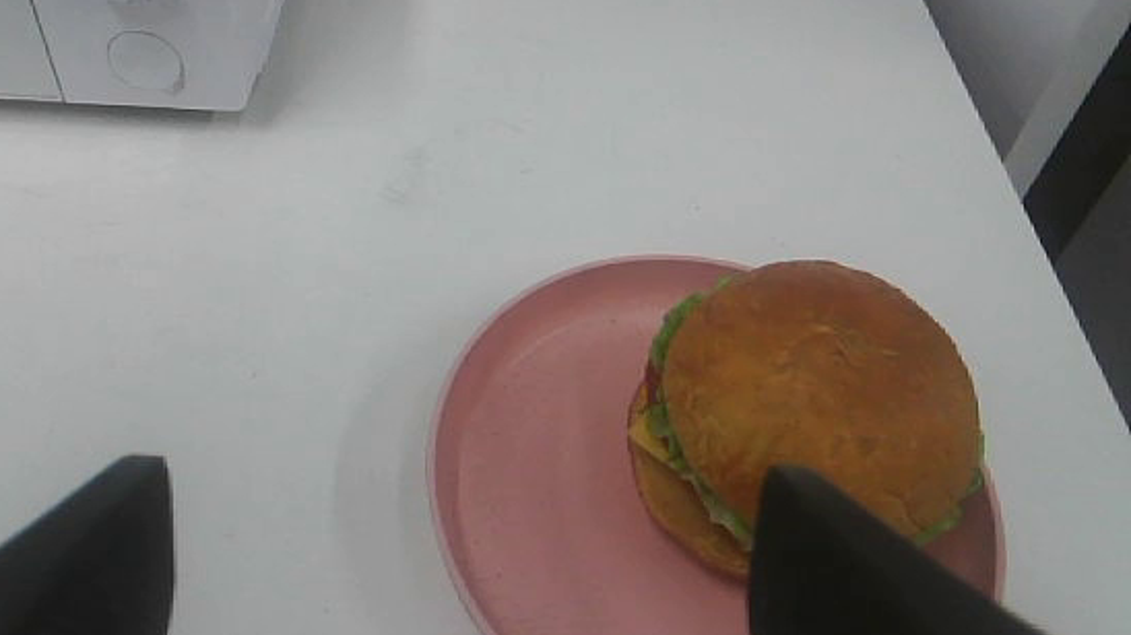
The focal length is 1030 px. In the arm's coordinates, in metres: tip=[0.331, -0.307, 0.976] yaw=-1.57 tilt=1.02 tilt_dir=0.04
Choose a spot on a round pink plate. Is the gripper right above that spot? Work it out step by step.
Round pink plate: pixel (535, 508)
Where the gripper would land: below the image
Offset right in the image ≈ 0.017 m
Offset up in the image ≈ 0.114 m
Image right, in the arm's axes = (cos(yaw), sin(yaw)) = (cos(-1.57), sin(-1.57)) = (0.001, -1.000)
Image up, in the arm's axes = (-sin(yaw), cos(yaw)) = (1.000, 0.001)
Move = offset right · image right + offset up · image up = 0.017 · (0.001, -1.000) + 0.114 · (1.000, 0.001) = (0.114, -0.017) m
Target = tip + move = (0.331, -0.307) + (0.114, -0.017) = (0.445, -0.324) m
Length of the move = √(0.114² + (-0.017)²) = 0.115 m
Lined up (within 0.02 m)? 0.115 ≥ 0.02, so no
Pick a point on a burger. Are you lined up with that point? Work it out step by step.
Burger: pixel (822, 388)
Where the gripper would land: below the image
Offset right in the image ≈ 0.102 m
Offset up in the image ≈ 0.111 m
Image right, in the arm's axes = (cos(yaw), sin(yaw)) = (cos(-1.57), sin(-1.57)) = (0.001, -1.000)
Image up, in the arm's axes = (-sin(yaw), cos(yaw)) = (1.000, 0.001)
Move = offset right · image right + offset up · image up = 0.102 · (0.001, -1.000) + 0.111 · (1.000, 0.001) = (0.111, -0.102) m
Target = tip + move = (0.331, -0.307) + (0.111, -0.102) = (0.442, -0.409) m
Length of the move = √(0.111² + (-0.102)²) = 0.151 m
Lined up (within 0.02 m)? 0.151 ≥ 0.02, so no
